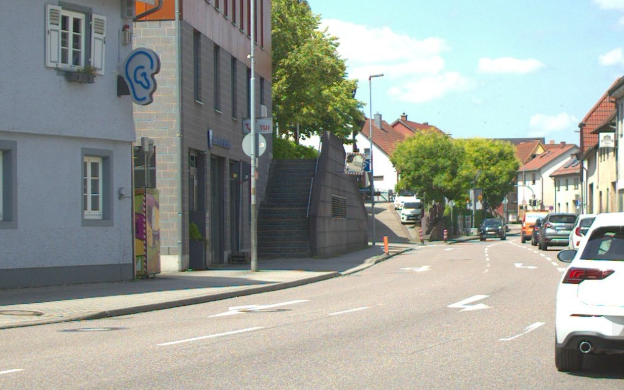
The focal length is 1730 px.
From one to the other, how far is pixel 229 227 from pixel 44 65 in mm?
18258

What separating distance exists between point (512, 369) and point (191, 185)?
26.1 metres

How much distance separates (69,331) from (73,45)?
10538mm

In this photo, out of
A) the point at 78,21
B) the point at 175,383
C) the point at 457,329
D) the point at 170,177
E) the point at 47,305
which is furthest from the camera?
the point at 170,177

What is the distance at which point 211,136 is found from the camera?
43.3 meters

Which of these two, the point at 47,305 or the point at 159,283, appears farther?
the point at 159,283

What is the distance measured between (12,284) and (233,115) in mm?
17782

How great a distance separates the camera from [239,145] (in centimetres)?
4781

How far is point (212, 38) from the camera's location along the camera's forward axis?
44342 mm

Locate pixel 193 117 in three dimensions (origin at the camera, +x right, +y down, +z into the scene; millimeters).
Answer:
(-2836, -1852, 41436)

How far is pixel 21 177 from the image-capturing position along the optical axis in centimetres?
3052

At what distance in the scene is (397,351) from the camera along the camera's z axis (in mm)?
18000

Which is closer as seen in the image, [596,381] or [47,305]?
[596,381]

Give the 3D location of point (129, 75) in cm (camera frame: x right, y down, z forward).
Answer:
(-354, -230, 3360)

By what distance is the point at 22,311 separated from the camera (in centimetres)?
2574

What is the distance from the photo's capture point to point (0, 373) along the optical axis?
1613 cm

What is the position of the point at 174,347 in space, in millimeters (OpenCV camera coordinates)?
(-1485, 1644, 18732)

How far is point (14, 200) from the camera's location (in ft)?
99.8

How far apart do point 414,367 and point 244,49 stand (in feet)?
110

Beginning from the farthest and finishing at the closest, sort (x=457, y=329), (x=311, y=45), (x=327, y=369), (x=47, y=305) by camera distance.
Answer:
(x=311, y=45), (x=47, y=305), (x=457, y=329), (x=327, y=369)

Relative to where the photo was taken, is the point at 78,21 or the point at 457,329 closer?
the point at 457,329

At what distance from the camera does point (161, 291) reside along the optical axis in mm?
31376

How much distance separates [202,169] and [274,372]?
26.3 m
